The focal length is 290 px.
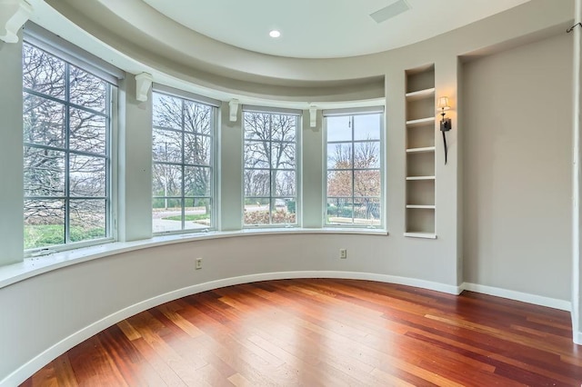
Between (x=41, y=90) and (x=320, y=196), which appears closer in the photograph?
(x=41, y=90)

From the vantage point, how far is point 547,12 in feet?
8.68

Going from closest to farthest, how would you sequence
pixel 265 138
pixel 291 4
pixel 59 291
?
1. pixel 59 291
2. pixel 291 4
3. pixel 265 138

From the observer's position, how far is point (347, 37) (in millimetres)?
3236

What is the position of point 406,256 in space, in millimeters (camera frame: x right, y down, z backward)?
(1423, 776, -3568)

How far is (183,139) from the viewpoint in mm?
3463

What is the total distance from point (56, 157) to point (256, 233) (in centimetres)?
214

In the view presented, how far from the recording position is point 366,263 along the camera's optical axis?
382cm

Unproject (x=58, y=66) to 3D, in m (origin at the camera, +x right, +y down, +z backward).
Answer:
(-1.88, -1.03, -2.36)

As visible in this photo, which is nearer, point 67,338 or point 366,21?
point 67,338

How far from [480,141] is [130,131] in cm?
374

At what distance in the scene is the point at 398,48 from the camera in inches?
139

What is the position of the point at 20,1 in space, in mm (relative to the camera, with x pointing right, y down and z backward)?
(-1639, -1165, -1762)

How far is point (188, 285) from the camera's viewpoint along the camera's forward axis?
3.25 m

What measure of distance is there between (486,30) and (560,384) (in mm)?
3119

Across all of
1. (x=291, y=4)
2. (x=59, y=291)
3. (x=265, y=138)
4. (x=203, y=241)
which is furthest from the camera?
(x=265, y=138)

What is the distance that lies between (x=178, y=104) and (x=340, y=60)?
210 cm

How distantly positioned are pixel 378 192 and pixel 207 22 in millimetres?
2857

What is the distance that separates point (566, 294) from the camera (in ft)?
9.18

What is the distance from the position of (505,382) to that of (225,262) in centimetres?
277

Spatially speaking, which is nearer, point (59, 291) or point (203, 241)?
point (59, 291)

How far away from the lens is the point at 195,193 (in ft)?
11.7

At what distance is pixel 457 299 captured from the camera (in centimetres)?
310
